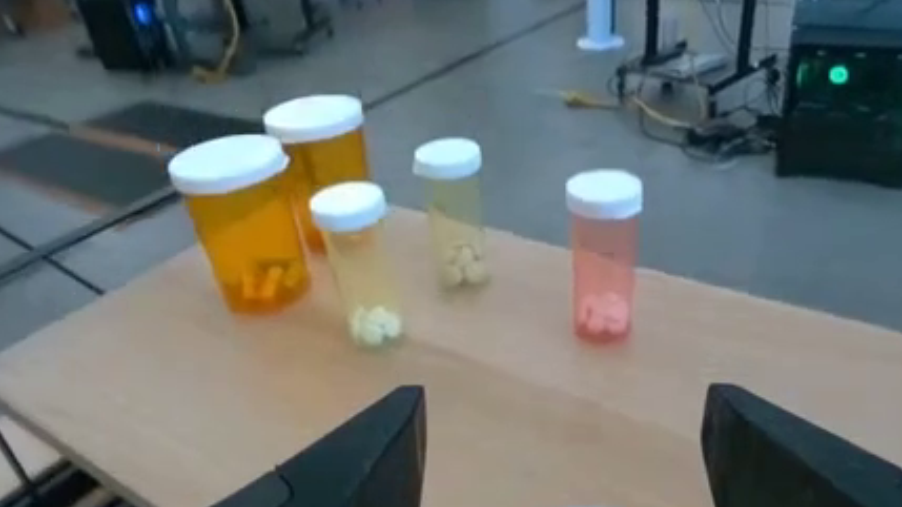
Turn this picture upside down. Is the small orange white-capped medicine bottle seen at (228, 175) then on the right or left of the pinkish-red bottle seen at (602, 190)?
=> Right.
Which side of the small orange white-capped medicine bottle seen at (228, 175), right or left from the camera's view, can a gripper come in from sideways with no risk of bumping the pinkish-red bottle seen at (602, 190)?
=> Left.
